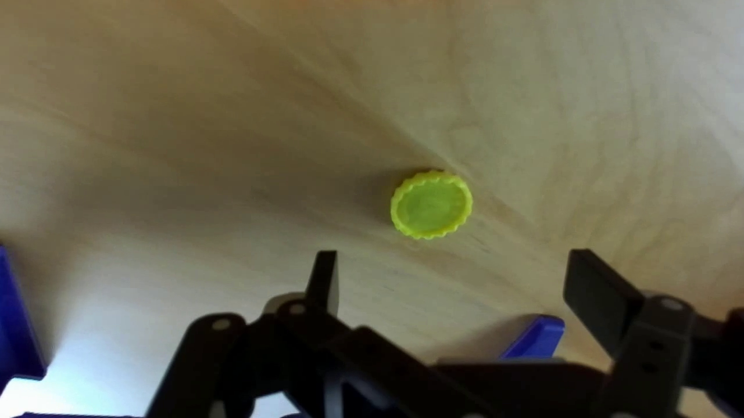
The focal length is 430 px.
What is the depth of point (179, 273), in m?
0.188
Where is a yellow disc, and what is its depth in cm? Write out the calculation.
Location: (432, 204)
Opposite edges: (390, 213), (472, 195)
Apparent size = sqrt((472 - 390)**2 + (213 - 195)**2) = 84 px
Real size ~ 3.2 cm
Distance from the camera = focal length * real size / apparent size = 430 * 3.2 / 84 = 16.4 cm
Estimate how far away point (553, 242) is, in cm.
19.5
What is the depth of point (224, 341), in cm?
9.9
